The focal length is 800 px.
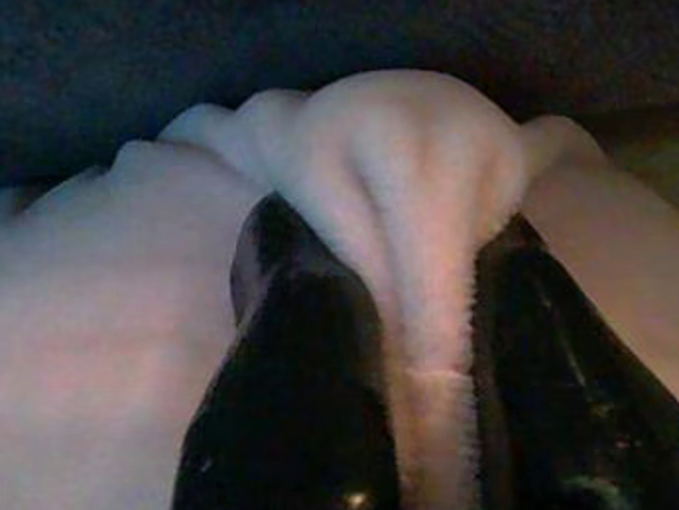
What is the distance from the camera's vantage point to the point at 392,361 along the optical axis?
0.231 ft

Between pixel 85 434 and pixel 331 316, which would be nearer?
pixel 331 316

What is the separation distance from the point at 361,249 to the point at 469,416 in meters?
0.02

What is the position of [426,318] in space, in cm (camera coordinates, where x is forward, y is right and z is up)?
(7.0, 0.7, -0.5)

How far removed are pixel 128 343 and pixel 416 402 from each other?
0.156 feet

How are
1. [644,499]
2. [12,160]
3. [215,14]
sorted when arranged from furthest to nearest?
[12,160]
[215,14]
[644,499]

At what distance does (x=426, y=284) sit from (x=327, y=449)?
19 millimetres

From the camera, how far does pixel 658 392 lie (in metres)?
0.07

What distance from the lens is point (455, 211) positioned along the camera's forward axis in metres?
0.07

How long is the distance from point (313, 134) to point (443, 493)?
3.7 cm

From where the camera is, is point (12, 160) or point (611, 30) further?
point (12, 160)

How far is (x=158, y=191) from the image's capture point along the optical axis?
110 mm

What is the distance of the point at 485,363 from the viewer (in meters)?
0.07

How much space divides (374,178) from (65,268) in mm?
55

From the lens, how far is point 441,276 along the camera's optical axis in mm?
71

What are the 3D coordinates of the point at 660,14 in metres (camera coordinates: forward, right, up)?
(0.089, 0.036, 0.027)

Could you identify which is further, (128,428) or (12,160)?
(12,160)

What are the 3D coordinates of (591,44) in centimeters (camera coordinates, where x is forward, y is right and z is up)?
(9.5, 3.0, 2.5)

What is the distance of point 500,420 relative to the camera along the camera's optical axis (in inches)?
2.54

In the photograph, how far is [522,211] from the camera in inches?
3.40

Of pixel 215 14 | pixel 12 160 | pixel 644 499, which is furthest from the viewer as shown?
pixel 12 160

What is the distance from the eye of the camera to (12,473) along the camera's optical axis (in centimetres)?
10.4

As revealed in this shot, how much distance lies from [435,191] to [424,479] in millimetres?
26
